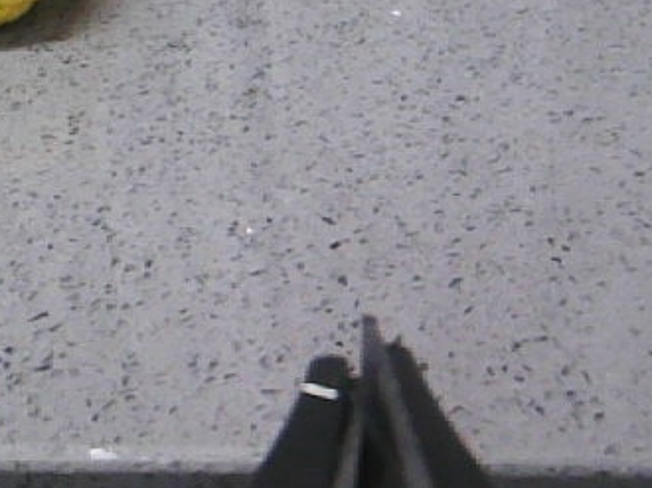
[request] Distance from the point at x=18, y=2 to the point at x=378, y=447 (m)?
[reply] They're about 0.225 meters apart.
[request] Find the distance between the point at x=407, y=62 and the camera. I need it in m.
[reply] About 0.268 meters from the camera.
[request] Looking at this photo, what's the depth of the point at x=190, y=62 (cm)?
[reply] 27.3 centimeters or so.
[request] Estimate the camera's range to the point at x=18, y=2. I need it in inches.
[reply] 10.9 inches, roughly.
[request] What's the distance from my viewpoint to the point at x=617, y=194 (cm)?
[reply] Depth: 22.0 centimeters.
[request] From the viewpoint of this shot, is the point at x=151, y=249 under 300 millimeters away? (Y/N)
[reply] Y
